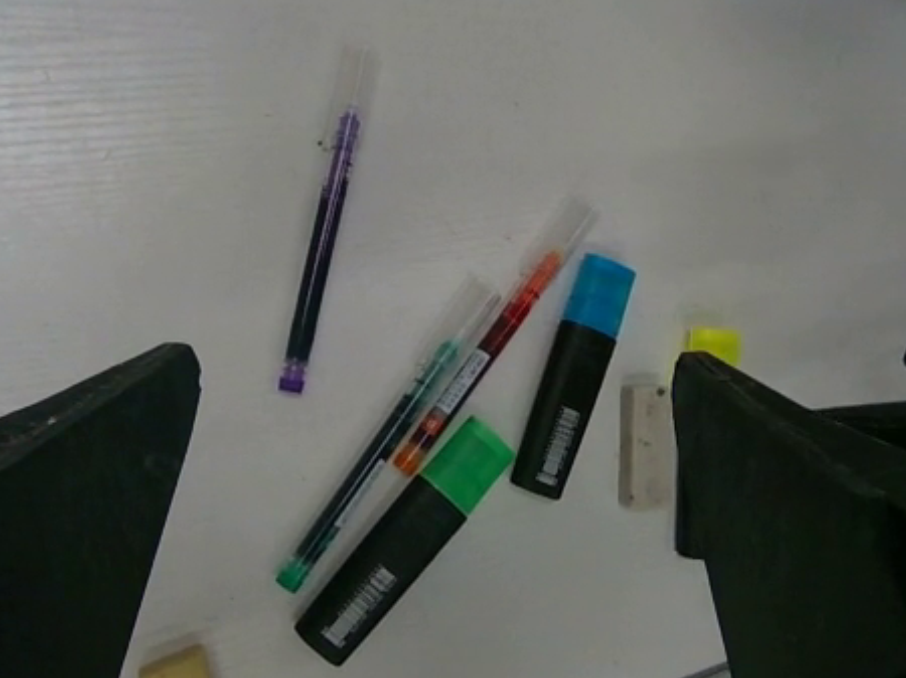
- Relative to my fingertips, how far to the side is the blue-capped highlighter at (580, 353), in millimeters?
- right: 56 mm
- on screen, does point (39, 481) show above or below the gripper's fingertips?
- below
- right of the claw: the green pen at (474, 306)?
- yes
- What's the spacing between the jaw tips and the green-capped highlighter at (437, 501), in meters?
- roughly 0.171 m
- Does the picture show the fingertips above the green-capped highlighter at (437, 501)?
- yes
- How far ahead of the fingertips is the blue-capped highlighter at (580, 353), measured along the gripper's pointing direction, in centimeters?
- roughly 10.4 cm
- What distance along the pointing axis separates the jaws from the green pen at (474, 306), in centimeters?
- roughly 11.9 cm
